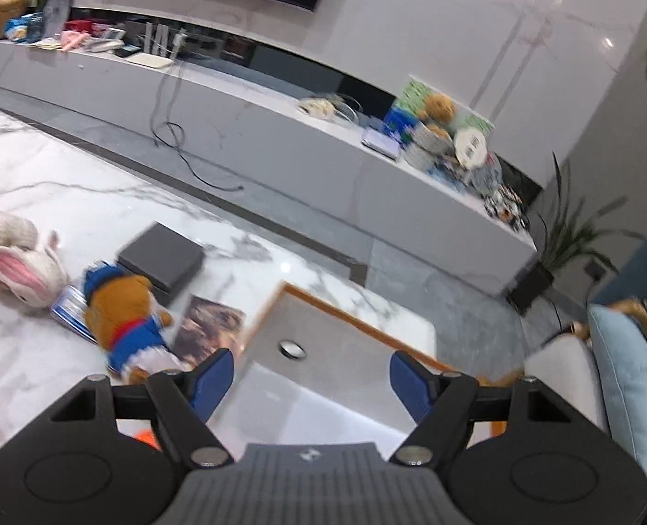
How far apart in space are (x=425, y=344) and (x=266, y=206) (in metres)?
0.927

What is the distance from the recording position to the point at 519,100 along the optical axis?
3.736ft

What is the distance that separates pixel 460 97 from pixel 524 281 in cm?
84.0

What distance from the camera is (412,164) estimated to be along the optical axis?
1253mm

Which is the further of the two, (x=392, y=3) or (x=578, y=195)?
(x=578, y=195)

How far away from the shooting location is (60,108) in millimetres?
1249

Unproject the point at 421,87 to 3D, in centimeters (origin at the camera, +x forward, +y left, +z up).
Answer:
(120.0, -38.0, 67.9)

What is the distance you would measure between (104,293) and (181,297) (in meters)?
0.104

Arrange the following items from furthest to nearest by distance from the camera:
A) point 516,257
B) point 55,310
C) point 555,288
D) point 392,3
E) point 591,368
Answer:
1. point 555,288
2. point 516,257
3. point 392,3
4. point 591,368
5. point 55,310

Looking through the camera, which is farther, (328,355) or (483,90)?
(483,90)

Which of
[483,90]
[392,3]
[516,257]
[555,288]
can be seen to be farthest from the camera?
[555,288]

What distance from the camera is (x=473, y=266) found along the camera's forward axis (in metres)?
1.346

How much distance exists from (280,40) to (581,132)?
4.334ft

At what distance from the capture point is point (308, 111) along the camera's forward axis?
49.07 inches

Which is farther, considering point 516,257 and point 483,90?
point 516,257

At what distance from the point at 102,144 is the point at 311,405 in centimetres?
138.0

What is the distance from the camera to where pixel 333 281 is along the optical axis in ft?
1.508

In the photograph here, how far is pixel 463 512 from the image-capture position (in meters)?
0.041

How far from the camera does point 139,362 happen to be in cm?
22.4

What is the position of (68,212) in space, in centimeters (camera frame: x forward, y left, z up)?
(35.9, 32.5, 6.9)

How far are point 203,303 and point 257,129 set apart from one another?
1.032m

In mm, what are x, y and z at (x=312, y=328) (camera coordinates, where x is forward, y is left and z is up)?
(268, 8, -51)

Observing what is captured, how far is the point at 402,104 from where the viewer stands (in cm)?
125.8
